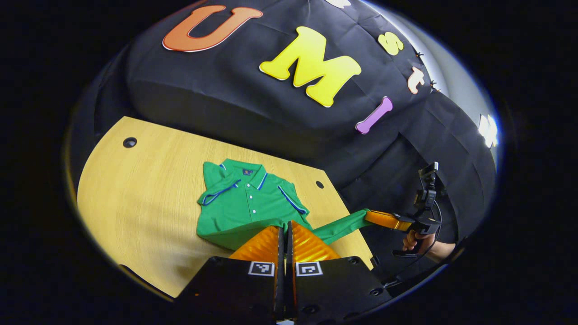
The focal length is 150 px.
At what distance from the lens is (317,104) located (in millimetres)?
524

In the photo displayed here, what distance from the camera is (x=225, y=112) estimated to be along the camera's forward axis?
0.44 metres

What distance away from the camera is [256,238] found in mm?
103

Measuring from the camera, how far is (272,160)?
624mm

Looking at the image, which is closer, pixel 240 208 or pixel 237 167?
pixel 240 208

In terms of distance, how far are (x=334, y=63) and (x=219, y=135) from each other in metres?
0.55

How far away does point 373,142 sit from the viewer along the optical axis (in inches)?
32.08

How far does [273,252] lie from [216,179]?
0.34 metres

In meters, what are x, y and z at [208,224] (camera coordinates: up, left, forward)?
(-0.145, 0.173, 0.254)

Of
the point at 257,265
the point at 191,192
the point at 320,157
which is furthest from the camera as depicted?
the point at 320,157

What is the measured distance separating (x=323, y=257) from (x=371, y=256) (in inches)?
25.96

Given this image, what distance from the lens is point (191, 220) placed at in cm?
23.9

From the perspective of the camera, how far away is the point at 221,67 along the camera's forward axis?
1.010 feet

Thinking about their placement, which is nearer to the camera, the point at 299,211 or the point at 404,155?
the point at 299,211

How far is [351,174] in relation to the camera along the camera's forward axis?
1017mm

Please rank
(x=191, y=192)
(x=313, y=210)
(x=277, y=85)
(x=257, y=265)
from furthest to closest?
(x=313, y=210), (x=277, y=85), (x=191, y=192), (x=257, y=265)

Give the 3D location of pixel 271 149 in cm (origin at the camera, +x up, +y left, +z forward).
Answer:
(8.5, 7.6, 64.7)

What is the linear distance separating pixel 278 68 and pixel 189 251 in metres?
0.60

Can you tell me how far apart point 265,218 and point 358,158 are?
2.574 ft

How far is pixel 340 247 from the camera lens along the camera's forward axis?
423mm

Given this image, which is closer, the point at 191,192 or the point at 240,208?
the point at 191,192

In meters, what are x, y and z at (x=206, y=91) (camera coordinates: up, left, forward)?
(0.269, 0.264, 0.352)

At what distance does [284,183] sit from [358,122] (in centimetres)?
50.2
